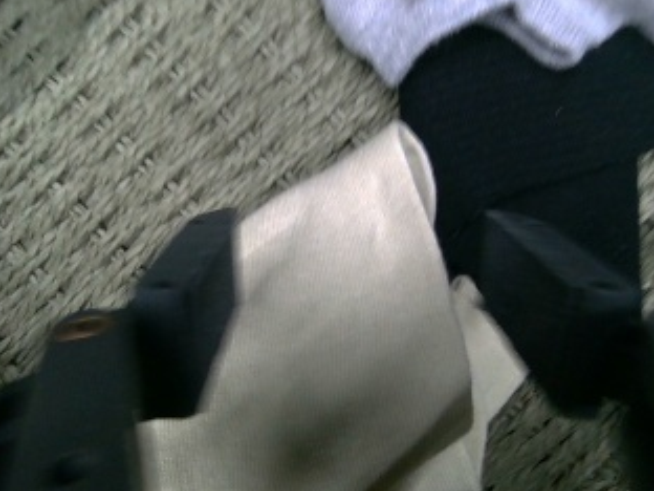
Question: Range to the black cloth at x=529, y=158? Roughly is fine.
Answer: 13 centimeters

Question: Find the beige cloth and give the pixel.
Answer: x=340, y=338

Question: From this vantage point, how far off is the spot at pixel x=416, y=43? Roughly is fine.
Answer: 12 centimeters

